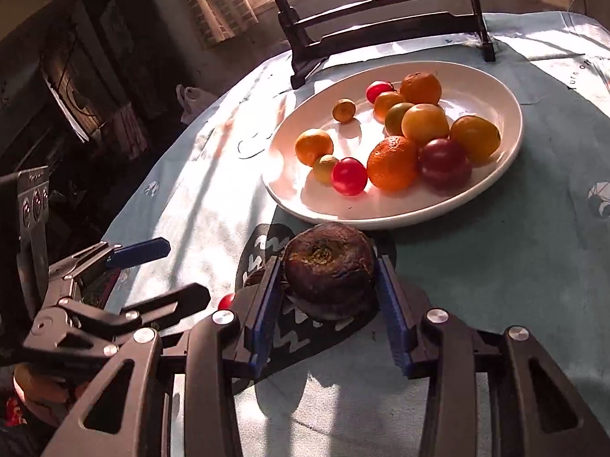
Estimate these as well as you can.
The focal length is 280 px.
Judging by eye, the dark brown wrinkled fruit is 10.8 centimeters from the camera.
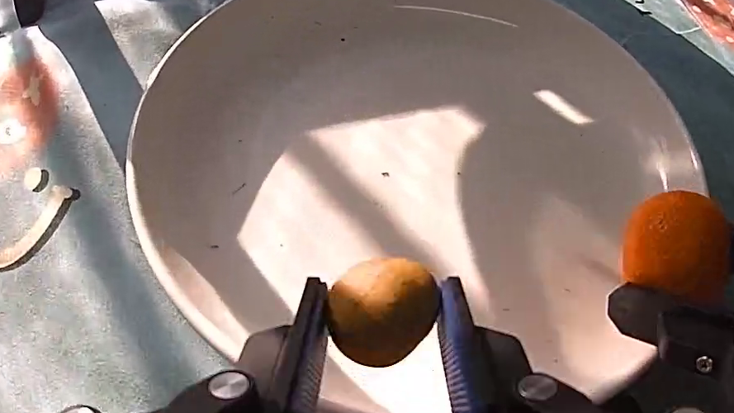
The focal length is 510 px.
Judging by eye, the small yellow-brown fruit is 10.6 centimeters from the camera.
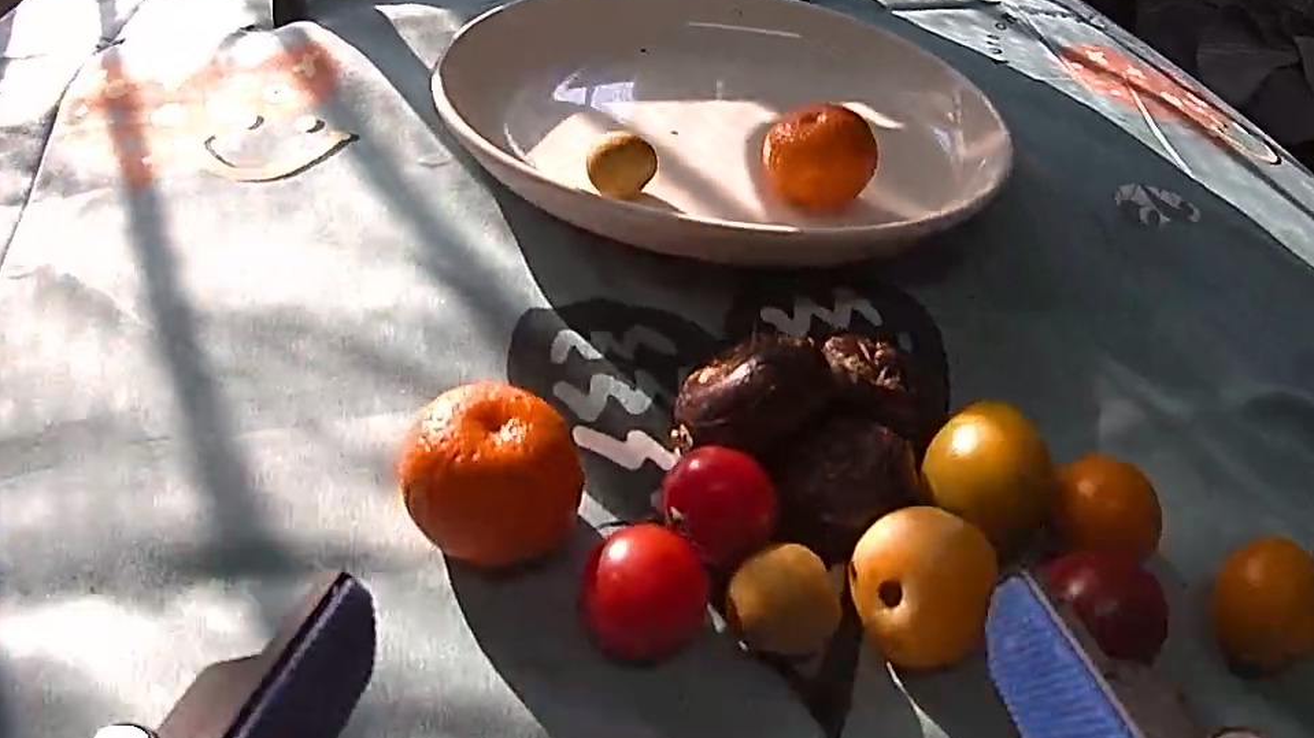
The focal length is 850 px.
Judging by eye, the small yellow-green fruit is 31.2 centimeters from the camera.
